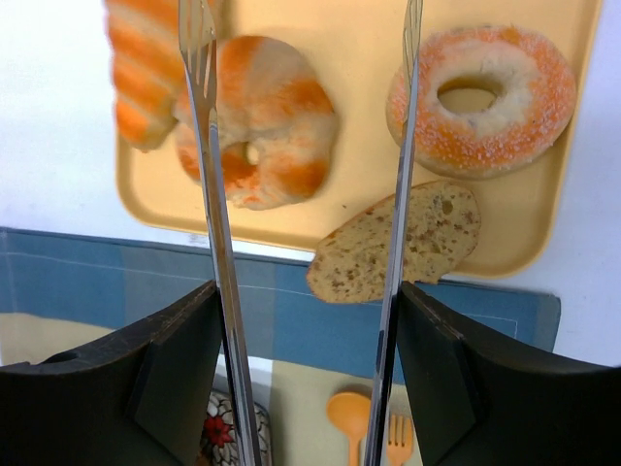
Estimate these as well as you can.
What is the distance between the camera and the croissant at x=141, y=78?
24.4 centimeters.
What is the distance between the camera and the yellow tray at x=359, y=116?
25.1 centimeters.
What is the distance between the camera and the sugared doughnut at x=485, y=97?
22.3 centimeters.
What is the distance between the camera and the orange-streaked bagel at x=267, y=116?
22.5 centimeters.
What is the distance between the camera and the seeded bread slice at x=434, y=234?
22.0 centimeters.
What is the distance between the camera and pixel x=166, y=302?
31.4 centimeters.
